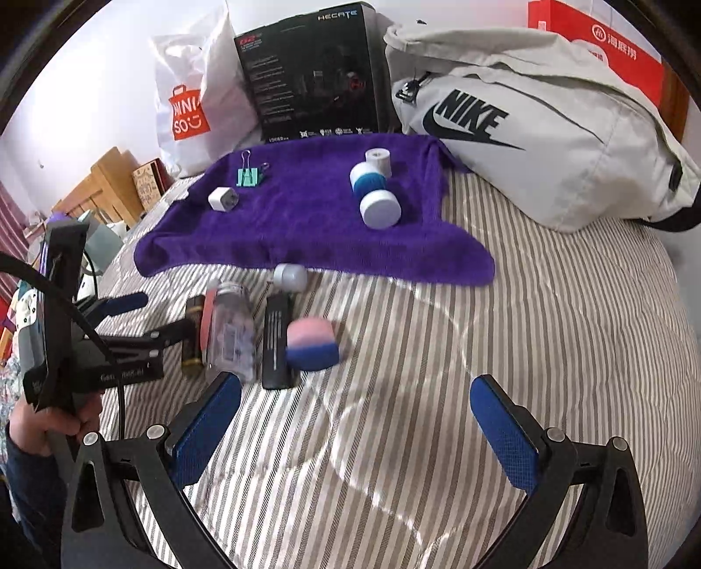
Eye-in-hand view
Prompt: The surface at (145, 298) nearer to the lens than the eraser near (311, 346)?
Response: nope

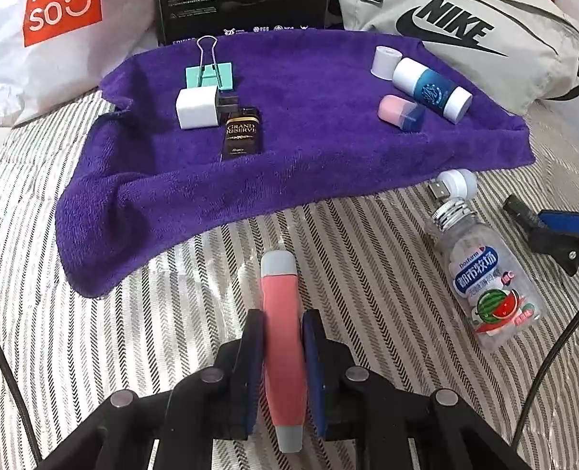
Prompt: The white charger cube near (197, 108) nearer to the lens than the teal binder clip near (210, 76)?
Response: yep

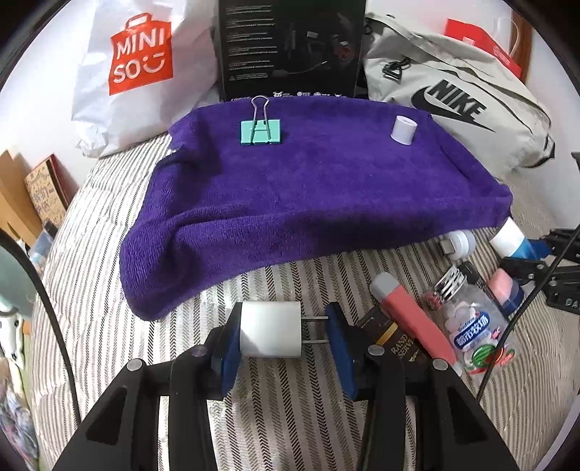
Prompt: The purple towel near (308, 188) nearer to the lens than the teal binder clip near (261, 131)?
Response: yep

